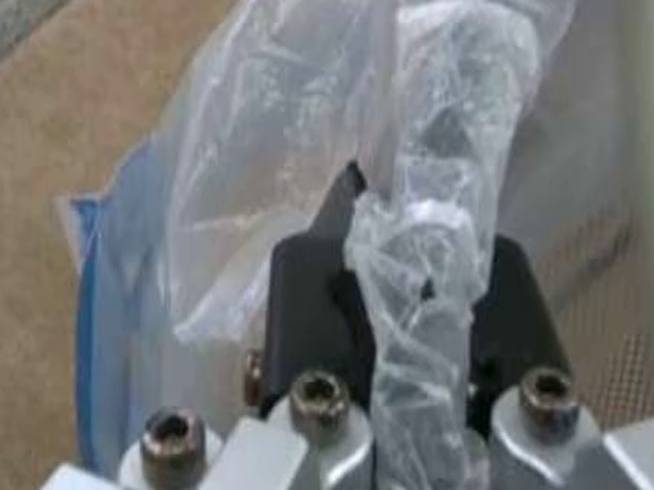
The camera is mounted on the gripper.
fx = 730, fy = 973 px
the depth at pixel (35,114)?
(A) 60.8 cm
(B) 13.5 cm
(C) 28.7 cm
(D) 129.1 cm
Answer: A
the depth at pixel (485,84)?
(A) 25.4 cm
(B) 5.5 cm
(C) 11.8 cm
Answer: C
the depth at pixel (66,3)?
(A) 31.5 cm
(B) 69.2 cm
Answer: B
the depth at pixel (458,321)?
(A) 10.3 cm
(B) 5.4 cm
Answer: A
